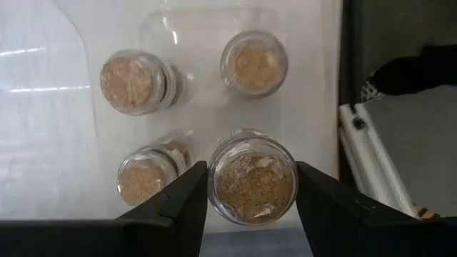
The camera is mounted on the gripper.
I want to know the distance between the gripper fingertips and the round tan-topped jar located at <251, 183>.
0.7 inches.
